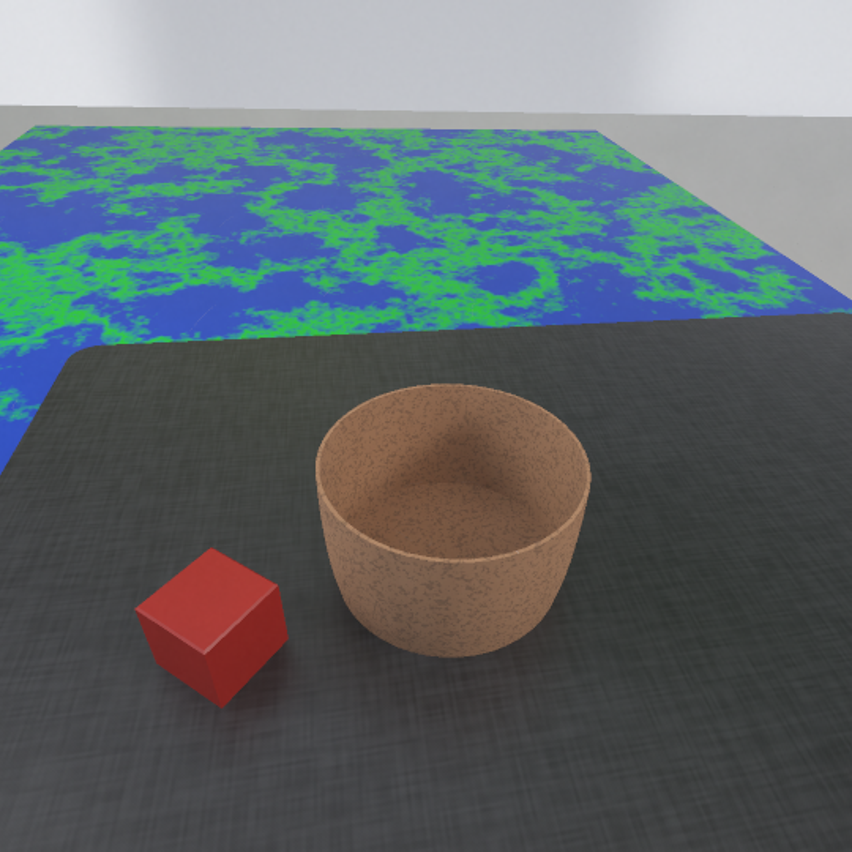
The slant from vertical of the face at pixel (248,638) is 0°.
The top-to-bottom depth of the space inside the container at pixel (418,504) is 5.4 cm.
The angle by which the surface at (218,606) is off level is 0°.
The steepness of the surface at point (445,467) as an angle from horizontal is 82°.
